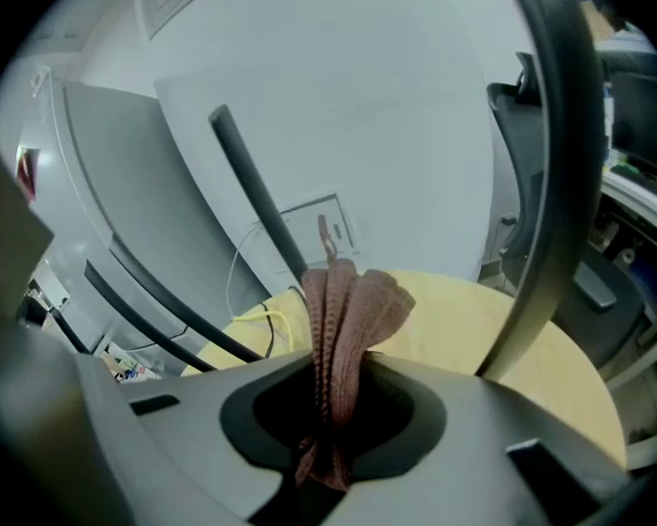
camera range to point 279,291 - 27.5in.
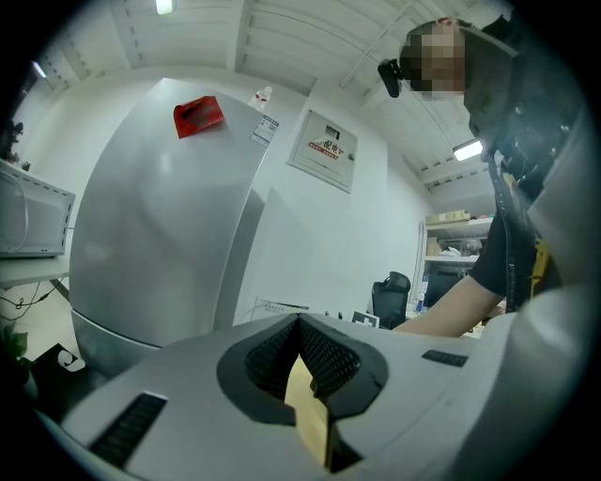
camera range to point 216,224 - 14.1in.
